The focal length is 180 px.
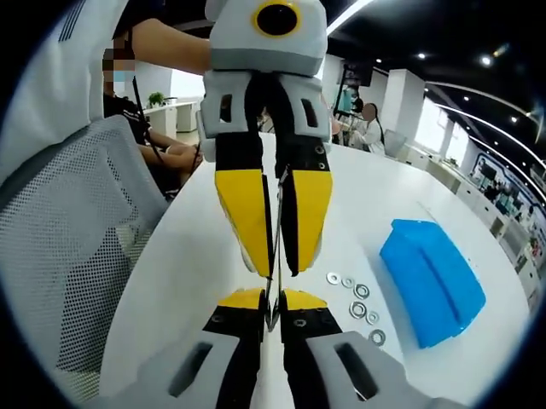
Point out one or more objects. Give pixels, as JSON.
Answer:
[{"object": "tweezers", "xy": [278, 246]}]

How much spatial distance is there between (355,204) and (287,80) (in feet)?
0.895

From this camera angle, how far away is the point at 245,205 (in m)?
0.072

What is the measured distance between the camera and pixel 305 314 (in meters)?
0.075

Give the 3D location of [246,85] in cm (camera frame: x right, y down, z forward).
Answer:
(-1.8, -7.7, 9.3)

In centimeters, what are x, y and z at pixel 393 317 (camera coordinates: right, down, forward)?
(12.6, 11.5, 13.3)

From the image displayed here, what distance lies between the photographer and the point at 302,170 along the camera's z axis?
0.081 meters

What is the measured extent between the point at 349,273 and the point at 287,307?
128 mm

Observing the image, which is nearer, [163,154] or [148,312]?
[148,312]

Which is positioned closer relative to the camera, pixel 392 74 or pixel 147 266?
pixel 147 266

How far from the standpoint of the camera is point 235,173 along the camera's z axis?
7.4 cm

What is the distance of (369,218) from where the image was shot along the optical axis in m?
0.284

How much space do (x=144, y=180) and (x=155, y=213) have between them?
5.1cm

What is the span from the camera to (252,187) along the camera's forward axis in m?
0.074

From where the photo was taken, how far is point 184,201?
0.813ft

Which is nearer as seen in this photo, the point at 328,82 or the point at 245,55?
the point at 245,55

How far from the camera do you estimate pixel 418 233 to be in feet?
0.687

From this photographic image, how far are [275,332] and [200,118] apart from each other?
0.161 meters
